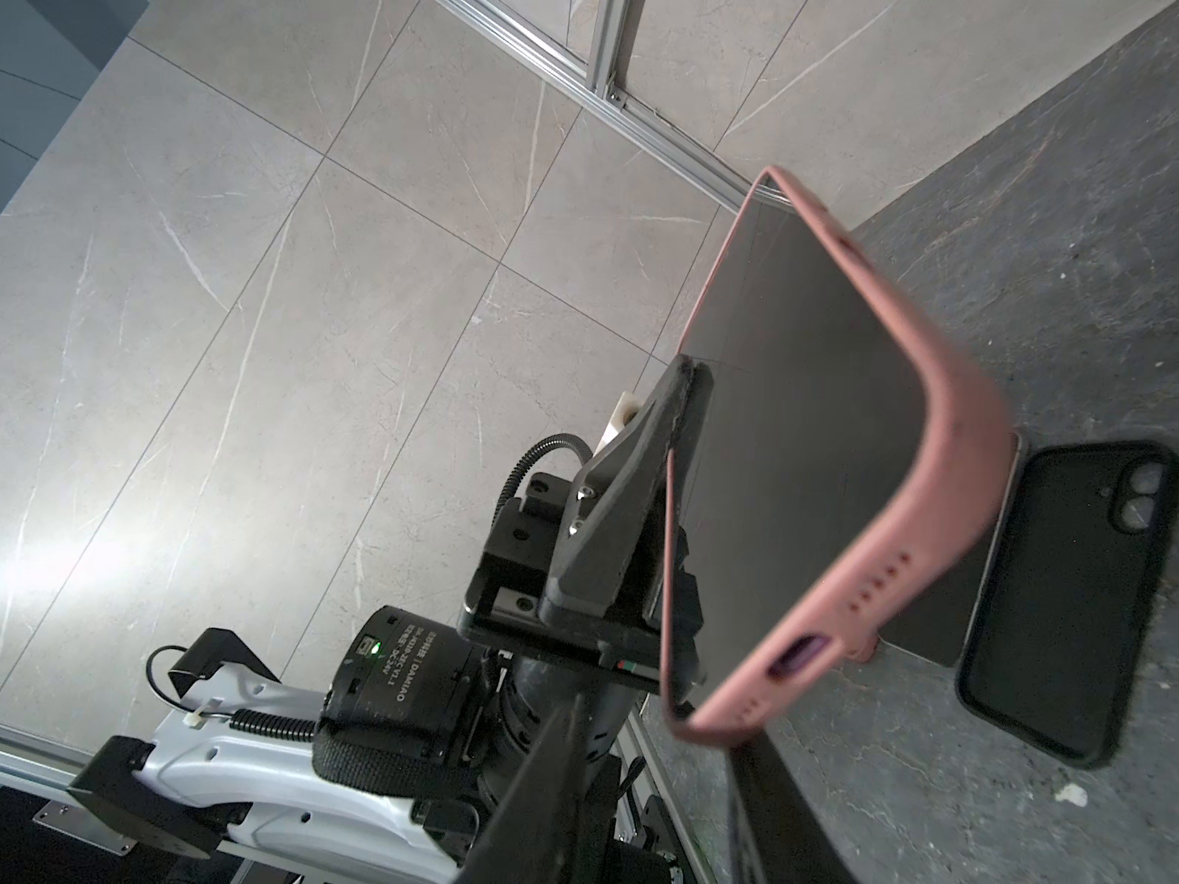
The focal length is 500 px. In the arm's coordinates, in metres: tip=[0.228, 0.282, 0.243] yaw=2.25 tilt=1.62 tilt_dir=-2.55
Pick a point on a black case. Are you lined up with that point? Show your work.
Black case: pixel (1072, 605)
Spot straight below the gripper: below the image
Gap right in the image: about 0.045 m
Gap up in the image: about 0.133 m
Image right, in the arm's axes = (cos(yaw), sin(yaw)) = (cos(2.25), sin(2.25)) = (-0.628, 0.778)
Image up, in the arm's axes = (-sin(yaw), cos(yaw)) = (-0.778, -0.628)
Move = gap right * image right + gap up * image up = 0.045 * (-0.628, 0.778) + 0.133 * (-0.778, -0.628) = (-0.132, -0.049) m
Target = tip + move = (0.228, 0.282) + (-0.132, -0.049) = (0.096, 0.233) m
Length of the move = sqrt((-0.132)^2 + (-0.049)^2) = 0.141 m
Lined up (within 0.02 m)? 0.141 >= 0.02, so no
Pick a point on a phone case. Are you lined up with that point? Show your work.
Phone case: pixel (965, 428)
Spot straight below the gripper: below the image
Gap right in the image: about 0.071 m
Gap up in the image: about -0.025 m (measured parallel to the ground, though from here the point appears above the landing spot)
Image right, in the arm's axes = (cos(yaw), sin(yaw)) = (cos(2.25), sin(2.25)) = (-0.628, 0.778)
Image up, in the arm's axes = (-sin(yaw), cos(yaw)) = (-0.778, -0.628)
Move = gap right * image right + gap up * image up = 0.071 * (-0.628, 0.778) + (-0.025) * (-0.778, -0.628) = (-0.025, 0.071) m
Target = tip + move = (0.228, 0.282) + (-0.025, 0.071) = (0.203, 0.353) m
Length of the move = sqrt((-0.025)^2 + 0.071^2) = 0.075 m
Lined up (within 0.02 m)? 0.075 >= 0.02, so no
